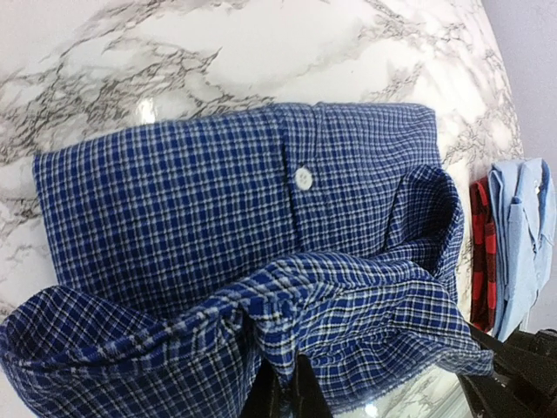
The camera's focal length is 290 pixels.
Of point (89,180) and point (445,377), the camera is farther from point (445,377).
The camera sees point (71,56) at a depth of 5 in.
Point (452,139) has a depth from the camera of 12 in.
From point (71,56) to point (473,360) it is 11 in.
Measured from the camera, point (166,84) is 6 in away.
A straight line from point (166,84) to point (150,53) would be 1 in long.
